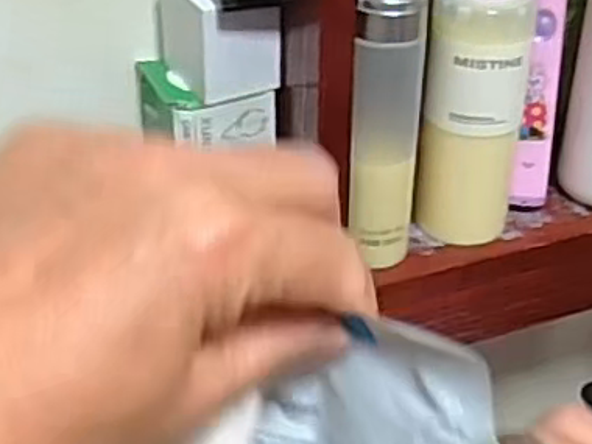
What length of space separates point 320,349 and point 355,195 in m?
0.196

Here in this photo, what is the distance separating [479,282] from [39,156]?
1.016 feet

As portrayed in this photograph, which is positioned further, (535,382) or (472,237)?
(535,382)

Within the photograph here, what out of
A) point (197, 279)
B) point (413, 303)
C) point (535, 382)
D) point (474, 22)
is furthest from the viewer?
point (535, 382)

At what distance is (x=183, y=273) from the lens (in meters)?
0.203

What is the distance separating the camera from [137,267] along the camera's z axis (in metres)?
0.201

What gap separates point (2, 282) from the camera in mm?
207

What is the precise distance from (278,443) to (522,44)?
0.761 ft

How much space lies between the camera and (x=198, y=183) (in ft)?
0.698

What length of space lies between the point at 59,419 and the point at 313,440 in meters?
0.119

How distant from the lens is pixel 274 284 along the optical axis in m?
0.221

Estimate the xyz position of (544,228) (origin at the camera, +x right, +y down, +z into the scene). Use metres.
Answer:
(0.140, 0.004, 0.508)

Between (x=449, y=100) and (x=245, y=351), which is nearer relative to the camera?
(x=245, y=351)

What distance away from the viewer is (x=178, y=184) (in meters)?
0.212

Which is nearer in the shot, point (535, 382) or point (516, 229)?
point (516, 229)

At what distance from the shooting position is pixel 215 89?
0.435m

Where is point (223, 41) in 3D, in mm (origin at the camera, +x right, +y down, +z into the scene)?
(-33, -84, 421)

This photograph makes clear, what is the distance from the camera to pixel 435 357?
251mm

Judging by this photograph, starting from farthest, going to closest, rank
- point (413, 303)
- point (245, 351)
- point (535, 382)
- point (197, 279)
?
1. point (535, 382)
2. point (413, 303)
3. point (245, 351)
4. point (197, 279)

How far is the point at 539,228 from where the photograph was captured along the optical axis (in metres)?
0.508

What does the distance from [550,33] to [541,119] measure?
0.047 meters

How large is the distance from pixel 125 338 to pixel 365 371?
0.310 ft

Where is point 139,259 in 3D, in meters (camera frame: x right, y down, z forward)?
(-0.034, 0.008, 0.202)
